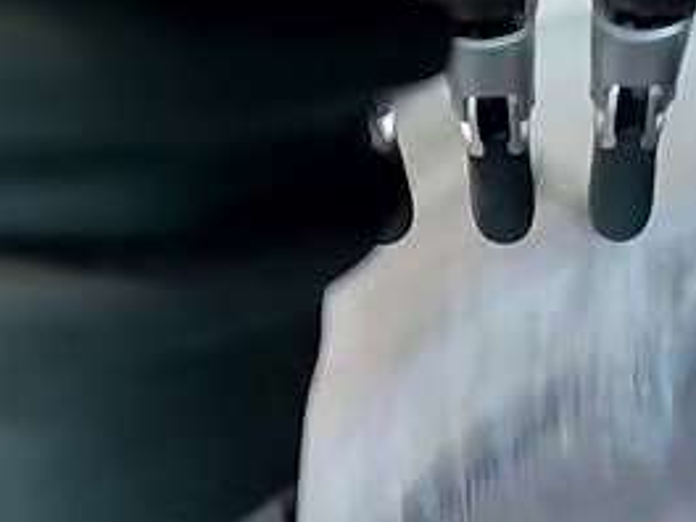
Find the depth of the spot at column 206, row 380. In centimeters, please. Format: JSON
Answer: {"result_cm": 6.6}
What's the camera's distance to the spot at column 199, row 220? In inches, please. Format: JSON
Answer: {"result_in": 2.3}
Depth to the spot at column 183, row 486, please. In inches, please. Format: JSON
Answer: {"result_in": 2.7}
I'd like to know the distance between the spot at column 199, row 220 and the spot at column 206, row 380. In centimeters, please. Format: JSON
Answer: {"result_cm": 1.4}
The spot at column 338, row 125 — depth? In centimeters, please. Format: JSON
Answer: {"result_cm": 6.3}
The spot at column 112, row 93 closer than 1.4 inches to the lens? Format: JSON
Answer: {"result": false}
